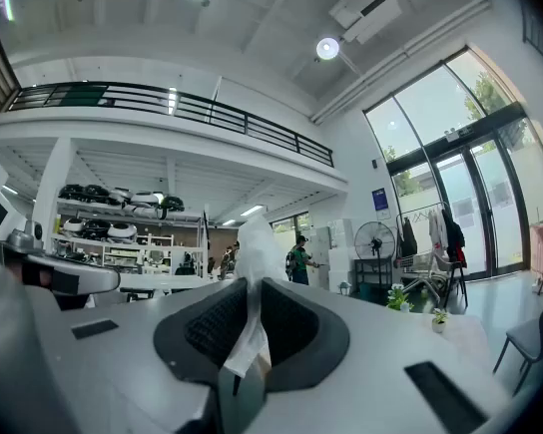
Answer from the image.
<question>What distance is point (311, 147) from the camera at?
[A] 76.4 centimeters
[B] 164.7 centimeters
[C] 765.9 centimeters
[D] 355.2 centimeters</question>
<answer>[D] 355.2 centimeters</answer>
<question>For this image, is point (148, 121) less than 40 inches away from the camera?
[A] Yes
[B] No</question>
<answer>[B] No</answer>
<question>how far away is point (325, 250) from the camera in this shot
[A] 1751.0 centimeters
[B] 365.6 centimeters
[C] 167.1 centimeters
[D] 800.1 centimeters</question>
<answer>[B] 365.6 centimeters</answer>
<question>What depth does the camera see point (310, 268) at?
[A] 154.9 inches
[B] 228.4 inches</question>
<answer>[A] 154.9 inches</answer>
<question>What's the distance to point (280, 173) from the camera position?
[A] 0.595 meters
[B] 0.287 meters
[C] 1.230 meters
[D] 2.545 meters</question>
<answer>[D] 2.545 meters</answer>
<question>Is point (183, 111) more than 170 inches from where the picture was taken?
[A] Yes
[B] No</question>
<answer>[B] No</answer>
